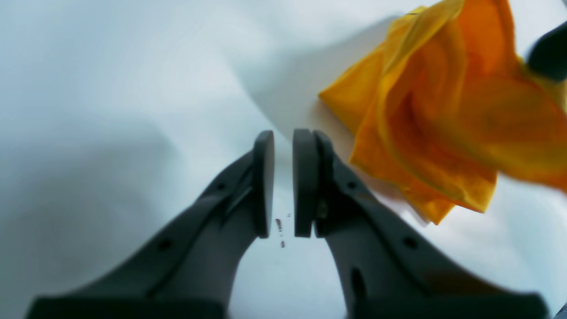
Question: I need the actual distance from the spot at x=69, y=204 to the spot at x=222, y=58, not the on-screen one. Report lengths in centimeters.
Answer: 16.8 cm

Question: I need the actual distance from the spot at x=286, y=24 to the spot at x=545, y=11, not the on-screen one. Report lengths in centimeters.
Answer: 45.9 cm

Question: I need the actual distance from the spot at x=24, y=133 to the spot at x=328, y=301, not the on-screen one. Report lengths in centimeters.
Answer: 26.1 cm

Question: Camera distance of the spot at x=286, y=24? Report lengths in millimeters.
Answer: 264 mm

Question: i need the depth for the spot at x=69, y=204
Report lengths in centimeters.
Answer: 17.7 cm

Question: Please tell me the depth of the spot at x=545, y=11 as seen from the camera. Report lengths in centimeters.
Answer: 39.0 cm

